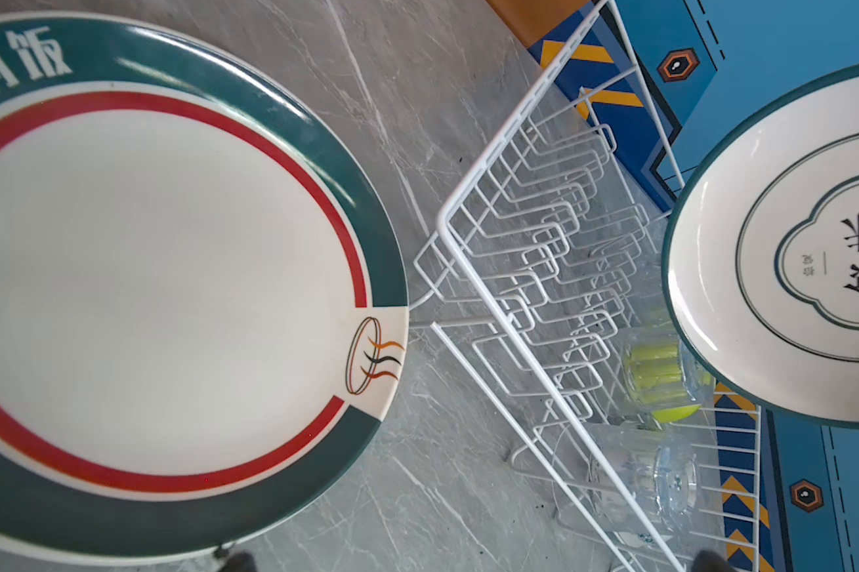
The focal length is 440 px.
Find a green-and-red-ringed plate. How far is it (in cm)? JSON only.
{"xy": [136, 295], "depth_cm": 18.4}
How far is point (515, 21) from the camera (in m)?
0.51
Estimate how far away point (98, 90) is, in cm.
17.6
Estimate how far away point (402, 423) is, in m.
0.29
